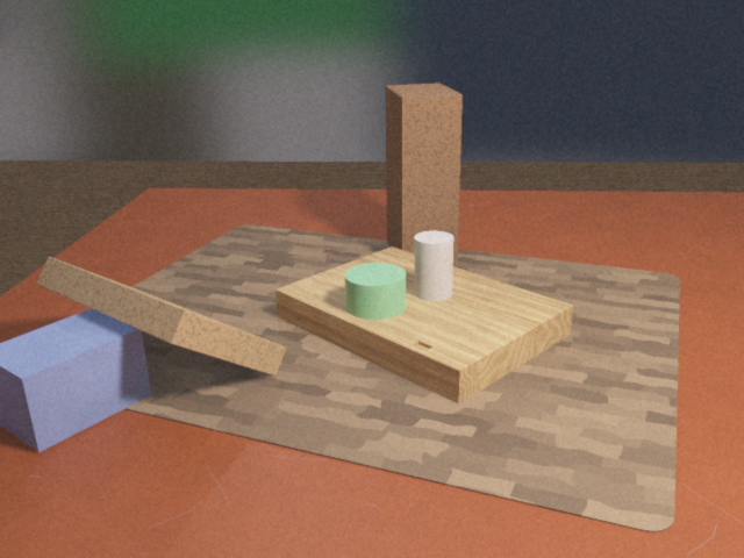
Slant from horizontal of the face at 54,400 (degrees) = 90
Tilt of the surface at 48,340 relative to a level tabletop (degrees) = 0
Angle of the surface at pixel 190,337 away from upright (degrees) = 0
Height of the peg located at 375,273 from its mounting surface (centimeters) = 3
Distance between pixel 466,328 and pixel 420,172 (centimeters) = 22
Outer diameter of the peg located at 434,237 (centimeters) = 3
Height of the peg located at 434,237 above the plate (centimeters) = 5
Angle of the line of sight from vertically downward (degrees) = 67
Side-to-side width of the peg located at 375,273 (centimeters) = 5
